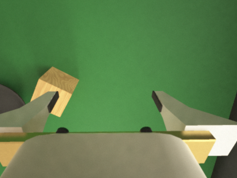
<question>how far away is the block seen at column 55, row 83 from the camera in this shot
Report lengths in centimeters. Number only.</question>
<answer>19.1</answer>
<question>i need the depth for point column 98, row 51
Report lengths in centimeters. Number only.</question>
<answer>21.3</answer>
<question>Figure out whether point column 154, row 2 or point column 24, row 67 is nearer the camera.</question>
<answer>point column 154, row 2</answer>
<question>Camera-to-point column 10, row 35 range (centimeters)? Number only.</question>
<answer>19.5</answer>
<question>What's the range from the camera to point column 83, row 77 (centimeters)? Number only.</question>
<answer>23.3</answer>
